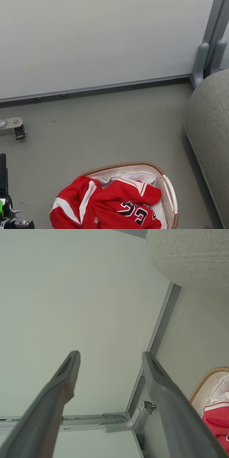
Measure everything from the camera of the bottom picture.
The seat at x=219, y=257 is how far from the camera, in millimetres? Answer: 186 millimetres
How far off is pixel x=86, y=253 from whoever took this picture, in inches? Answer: 22.1 inches
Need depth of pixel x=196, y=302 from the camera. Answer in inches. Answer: 24.8 inches
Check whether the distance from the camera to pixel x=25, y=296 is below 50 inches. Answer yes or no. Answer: yes
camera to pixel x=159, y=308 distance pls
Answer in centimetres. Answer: 72.9 centimetres
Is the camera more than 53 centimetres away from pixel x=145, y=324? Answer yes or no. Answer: yes
